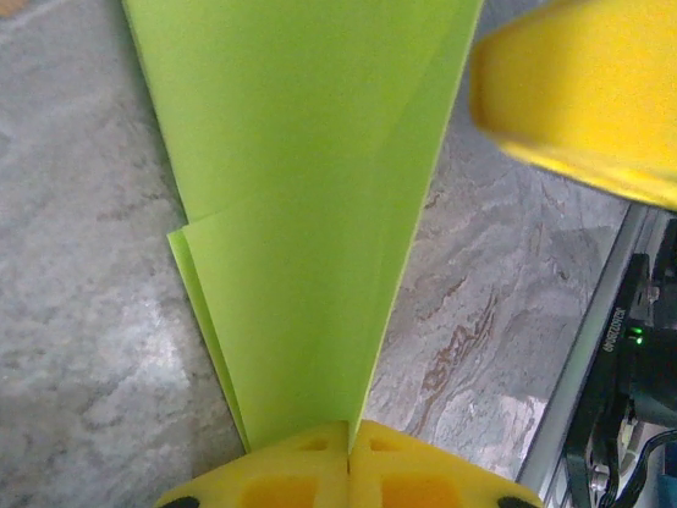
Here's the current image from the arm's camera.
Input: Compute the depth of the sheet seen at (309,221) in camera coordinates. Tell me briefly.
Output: Estimated at 8.5 centimeters.
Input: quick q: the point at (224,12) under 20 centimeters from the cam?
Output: yes
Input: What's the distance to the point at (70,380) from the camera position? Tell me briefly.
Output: It's roughly 6.0 centimeters from the lens.
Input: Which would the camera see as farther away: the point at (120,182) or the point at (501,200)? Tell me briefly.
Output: The farther one is the point at (501,200).
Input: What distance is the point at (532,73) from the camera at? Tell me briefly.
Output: Its depth is about 7.8 centimeters.
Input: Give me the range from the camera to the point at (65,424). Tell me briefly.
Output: 5.9 centimeters or so.
